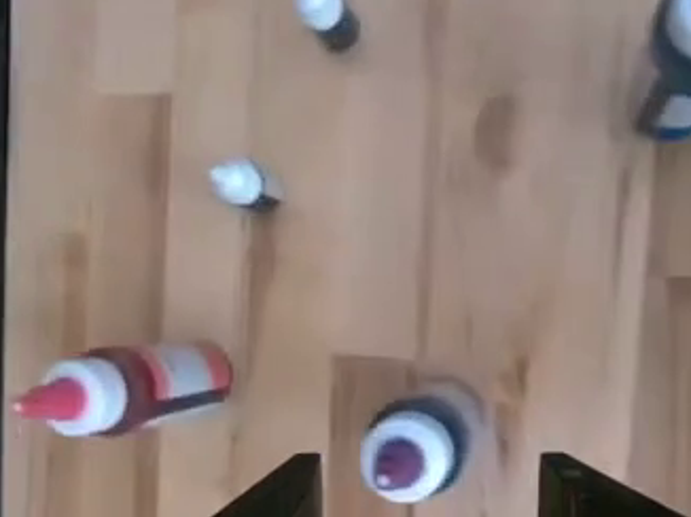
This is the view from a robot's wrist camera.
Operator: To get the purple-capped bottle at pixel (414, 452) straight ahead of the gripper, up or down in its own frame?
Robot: down
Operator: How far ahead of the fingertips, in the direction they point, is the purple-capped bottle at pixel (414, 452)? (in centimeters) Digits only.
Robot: 8.8
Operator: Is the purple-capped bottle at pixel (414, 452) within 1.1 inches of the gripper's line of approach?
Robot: no
